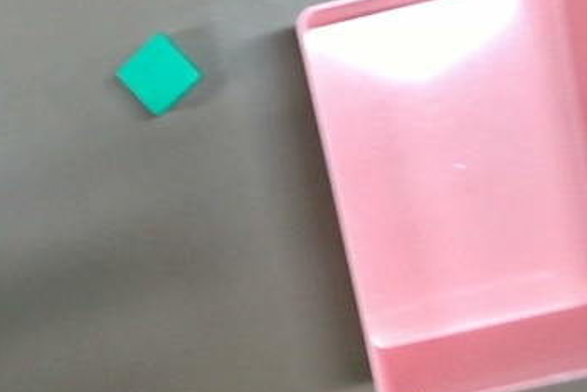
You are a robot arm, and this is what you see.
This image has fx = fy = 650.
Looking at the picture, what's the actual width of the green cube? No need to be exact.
50 mm
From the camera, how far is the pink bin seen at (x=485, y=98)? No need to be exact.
566 mm
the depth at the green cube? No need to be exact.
523 mm
